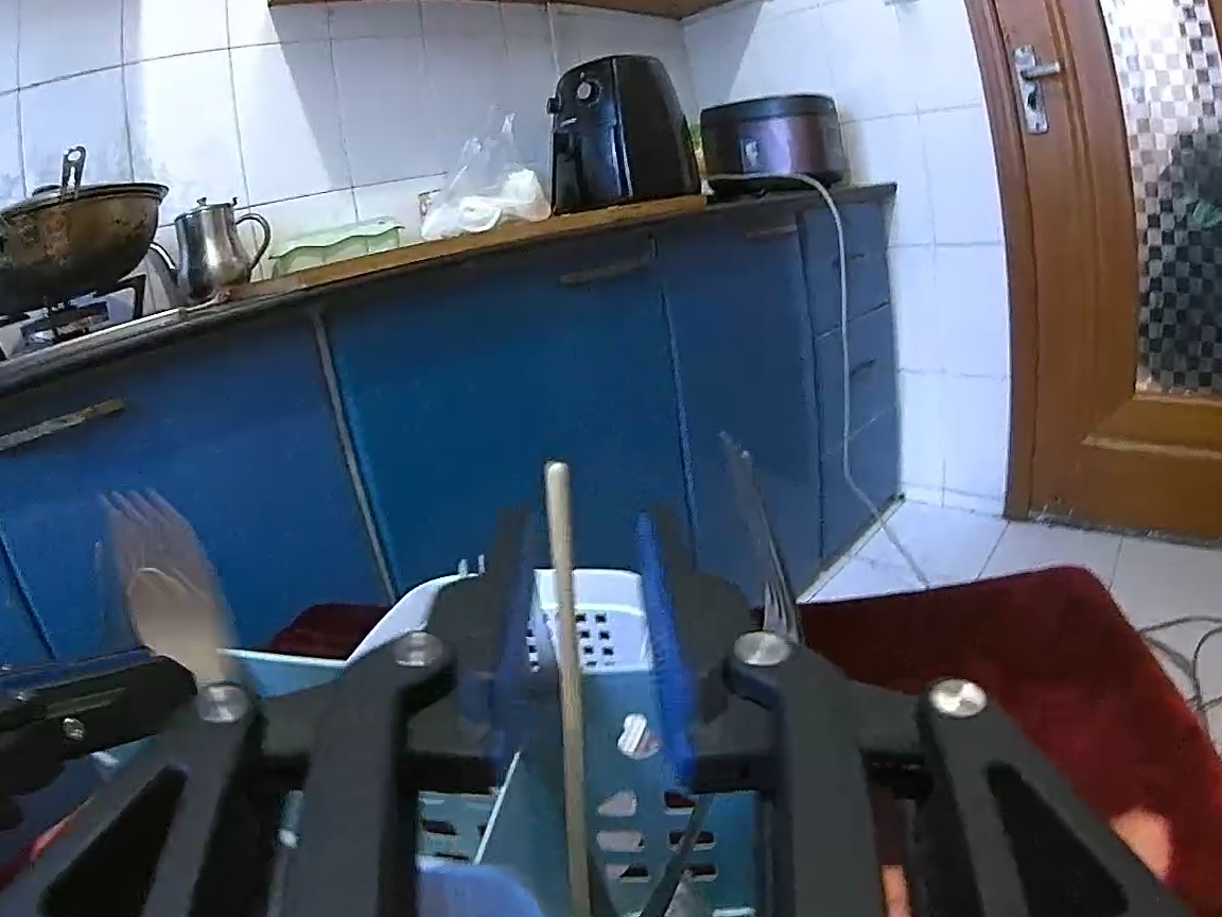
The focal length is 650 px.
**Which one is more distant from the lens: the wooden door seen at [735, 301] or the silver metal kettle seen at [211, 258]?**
The wooden door.

